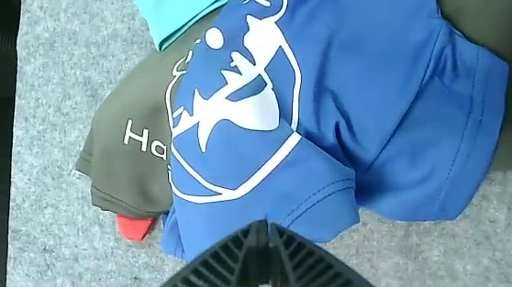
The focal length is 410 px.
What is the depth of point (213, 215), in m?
0.230
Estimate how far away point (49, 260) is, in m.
0.390
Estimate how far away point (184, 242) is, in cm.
25.5
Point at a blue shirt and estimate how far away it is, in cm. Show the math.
Pixel: (331, 97)
Opposite edges: (167, 100), (504, 100)
Size in pixels = 504 − 167 = 337 px
Real size ≈ 19.8 cm
Distance = focal length × real size ÷ size in pixels = 410 × 19.8 ÷ 337 = 24.1 cm
